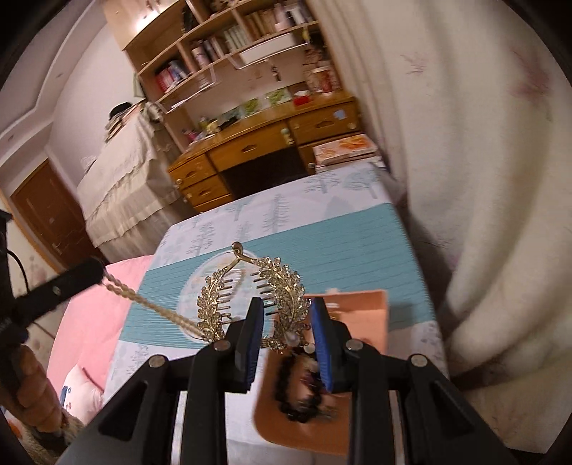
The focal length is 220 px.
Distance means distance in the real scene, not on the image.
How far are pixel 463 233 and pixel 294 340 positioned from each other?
1.314 feet

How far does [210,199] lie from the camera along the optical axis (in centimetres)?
135.2

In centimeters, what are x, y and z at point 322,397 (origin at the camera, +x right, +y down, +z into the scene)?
(3.6, 15.6, 18.4)

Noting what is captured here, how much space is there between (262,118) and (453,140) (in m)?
1.10

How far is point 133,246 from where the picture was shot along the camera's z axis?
161.8cm

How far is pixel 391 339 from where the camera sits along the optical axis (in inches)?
8.76

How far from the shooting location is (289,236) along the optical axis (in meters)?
0.42

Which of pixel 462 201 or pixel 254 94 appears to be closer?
pixel 462 201

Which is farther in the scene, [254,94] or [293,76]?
[254,94]

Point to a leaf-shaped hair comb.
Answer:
(289, 286)

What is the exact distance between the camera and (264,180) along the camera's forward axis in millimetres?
1295

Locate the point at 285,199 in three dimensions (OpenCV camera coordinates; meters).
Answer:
(-0.003, -0.110, 0.508)

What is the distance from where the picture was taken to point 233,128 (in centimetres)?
121.3

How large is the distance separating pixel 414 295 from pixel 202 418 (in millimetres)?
276

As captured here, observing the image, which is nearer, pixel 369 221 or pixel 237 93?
pixel 369 221

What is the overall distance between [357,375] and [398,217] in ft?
1.12

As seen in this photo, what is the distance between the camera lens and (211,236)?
53.1 centimetres

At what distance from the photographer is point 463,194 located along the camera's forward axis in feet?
0.90

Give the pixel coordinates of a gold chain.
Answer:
[150, 304]
